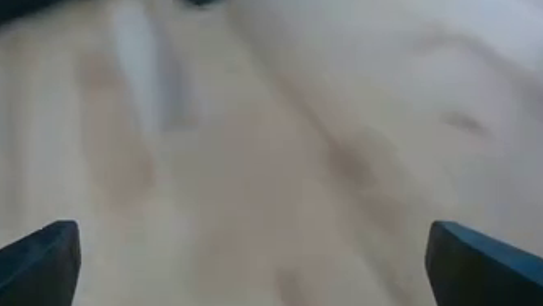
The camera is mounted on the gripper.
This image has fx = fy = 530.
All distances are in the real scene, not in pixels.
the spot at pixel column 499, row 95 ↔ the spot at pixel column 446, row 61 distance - 4.4cm
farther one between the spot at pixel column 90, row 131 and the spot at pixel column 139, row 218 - the spot at pixel column 90, row 131
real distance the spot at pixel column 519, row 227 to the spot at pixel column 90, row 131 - 27.1cm
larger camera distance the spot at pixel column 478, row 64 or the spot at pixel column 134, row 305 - the spot at pixel column 478, row 64
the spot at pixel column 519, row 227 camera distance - 24.3cm
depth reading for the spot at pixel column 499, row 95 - 30.4cm
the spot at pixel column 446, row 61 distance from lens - 33.5cm
